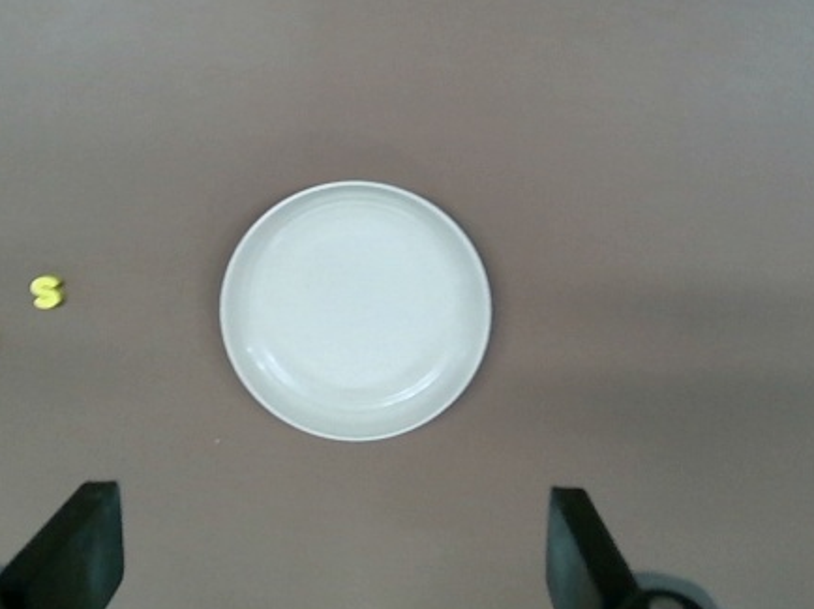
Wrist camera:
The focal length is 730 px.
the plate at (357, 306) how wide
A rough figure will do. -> 8 in
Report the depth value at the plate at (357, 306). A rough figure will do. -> 22 in
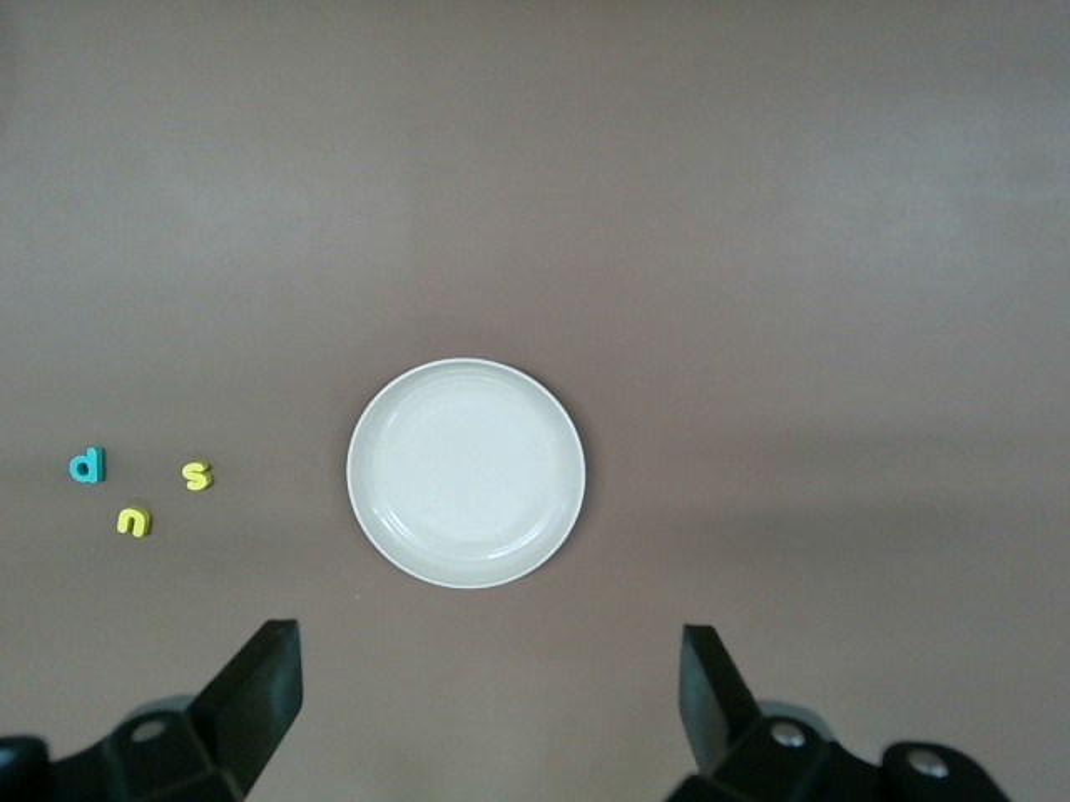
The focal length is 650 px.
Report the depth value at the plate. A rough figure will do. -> 22 in
